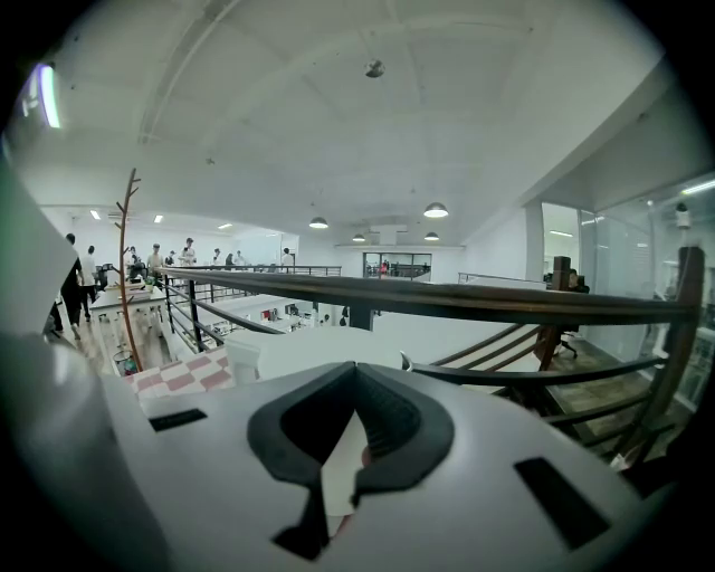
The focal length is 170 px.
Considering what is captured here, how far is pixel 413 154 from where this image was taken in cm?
284.9

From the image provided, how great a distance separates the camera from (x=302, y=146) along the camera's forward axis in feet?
8.948

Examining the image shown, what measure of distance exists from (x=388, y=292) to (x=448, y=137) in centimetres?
353.8

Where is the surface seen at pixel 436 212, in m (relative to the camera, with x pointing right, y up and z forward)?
(1.658, 1.520, 3.293)

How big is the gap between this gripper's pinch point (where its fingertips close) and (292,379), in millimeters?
42

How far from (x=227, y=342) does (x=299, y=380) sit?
0.145 metres

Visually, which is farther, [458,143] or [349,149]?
[349,149]

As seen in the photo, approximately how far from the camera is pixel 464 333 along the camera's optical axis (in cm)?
161.9

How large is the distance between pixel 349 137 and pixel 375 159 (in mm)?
761

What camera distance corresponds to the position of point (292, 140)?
252.6 centimetres

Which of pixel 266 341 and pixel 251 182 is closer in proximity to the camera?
pixel 266 341

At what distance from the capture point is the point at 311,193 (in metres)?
4.377

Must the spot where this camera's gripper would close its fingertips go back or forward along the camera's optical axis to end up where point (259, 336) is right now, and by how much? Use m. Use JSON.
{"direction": "forward", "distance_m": 0.062}

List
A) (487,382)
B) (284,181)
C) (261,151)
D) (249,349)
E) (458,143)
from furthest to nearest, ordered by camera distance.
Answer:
(284,181) > (261,151) > (458,143) > (487,382) > (249,349)

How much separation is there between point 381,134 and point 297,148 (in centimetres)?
167.2

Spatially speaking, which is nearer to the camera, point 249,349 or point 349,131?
point 249,349

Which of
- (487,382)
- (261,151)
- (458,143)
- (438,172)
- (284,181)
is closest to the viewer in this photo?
(487,382)

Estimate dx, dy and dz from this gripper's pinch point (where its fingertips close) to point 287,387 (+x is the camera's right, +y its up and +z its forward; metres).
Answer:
(-0.026, 0.005, -0.040)

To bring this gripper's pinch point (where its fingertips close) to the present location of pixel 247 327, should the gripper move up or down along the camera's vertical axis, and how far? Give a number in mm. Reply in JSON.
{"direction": "down", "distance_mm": 153}

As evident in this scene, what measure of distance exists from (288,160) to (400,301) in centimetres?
415.0

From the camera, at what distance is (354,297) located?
427mm

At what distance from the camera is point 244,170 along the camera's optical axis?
2958mm

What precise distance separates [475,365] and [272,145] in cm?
482.9

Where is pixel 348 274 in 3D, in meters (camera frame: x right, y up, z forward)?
(-0.477, 0.375, 7.026)

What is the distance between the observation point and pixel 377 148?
2797 millimetres

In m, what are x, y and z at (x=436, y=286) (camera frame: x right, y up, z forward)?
(0.173, -0.008, 0.359)

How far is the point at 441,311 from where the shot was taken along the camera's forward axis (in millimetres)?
353
